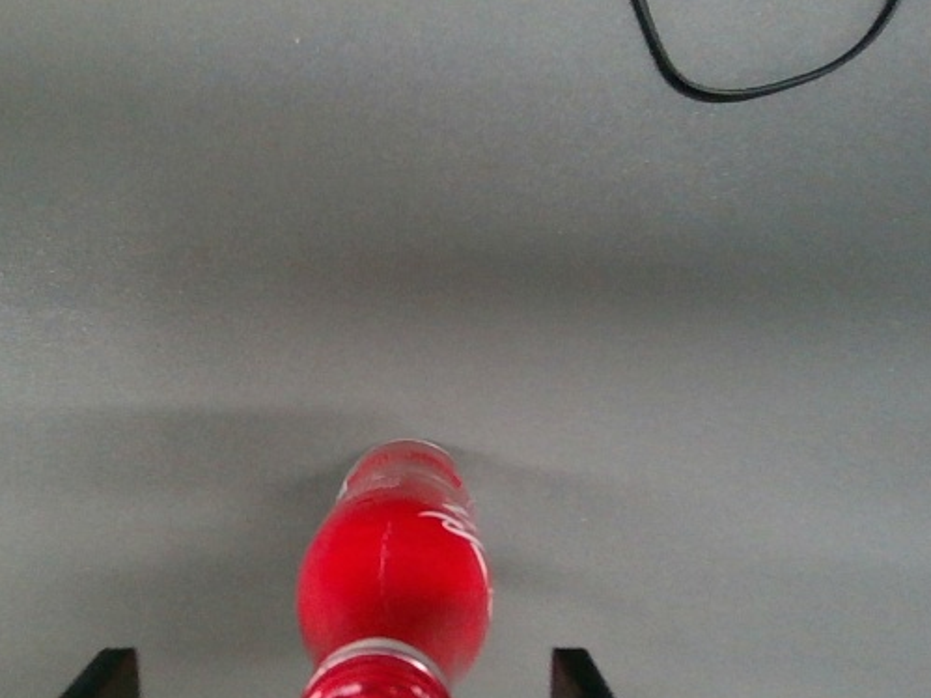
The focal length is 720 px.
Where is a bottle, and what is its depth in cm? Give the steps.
Position in the image: (396, 598)
Edges: (304, 639), (479, 646)
Span in pixels = √((479 − 304)² + (646 − 639)²) = 175 px
Physical span ≈ 3.9 cm
Depth = focal length × physical span / span in pixels = 720 × 3.9 / 175 = 16.0 cm
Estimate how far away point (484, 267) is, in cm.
28.0
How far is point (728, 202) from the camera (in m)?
0.273
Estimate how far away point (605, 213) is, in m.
0.276
